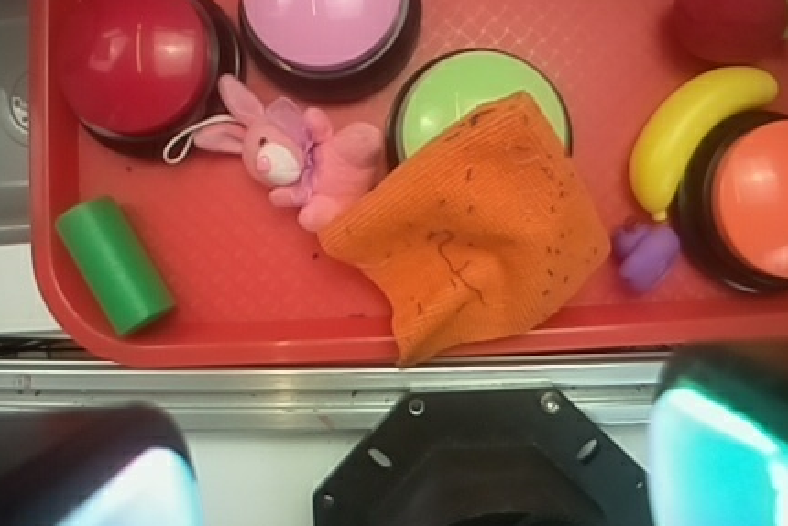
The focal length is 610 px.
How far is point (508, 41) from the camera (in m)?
0.287
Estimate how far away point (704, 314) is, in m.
0.278
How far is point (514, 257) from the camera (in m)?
0.246
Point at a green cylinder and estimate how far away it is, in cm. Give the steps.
Position in the image: (116, 264)
Edges: (80, 204), (149, 323)
Apparent size = √((149 - 80)² + (323 - 204)²) = 138 px
Physical size ≈ 6.2 cm
Depth = focal length × physical size / apparent size = 610 × 6.2 / 138 = 27.4 cm
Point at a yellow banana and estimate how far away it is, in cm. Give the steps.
Position in the image: (693, 129)
Edges: (634, 193), (748, 67)
Apparent size = √((748 - 634)² + (193 - 67)²) = 170 px
Physical size ≈ 7.9 cm
Depth = focal length × physical size / apparent size = 610 × 7.9 / 170 = 28.3 cm
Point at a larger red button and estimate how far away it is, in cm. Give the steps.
Position in the image: (134, 55)
Edges: (64, 95), (214, 20)
Apparent size = √((214 - 64)² + (95 - 20)²) = 168 px
Physical size ≈ 7.6 cm
Depth = focal length × physical size / apparent size = 610 × 7.6 / 168 = 27.6 cm
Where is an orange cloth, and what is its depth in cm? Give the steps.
Position in the image: (479, 226)
Edges: (389, 299), (575, 169)
Apparent size = √((575 - 389)² + (299 - 169)²) = 227 px
Physical size ≈ 9.7 cm
Depth = focal length × physical size / apparent size = 610 × 9.7 / 227 = 26.1 cm
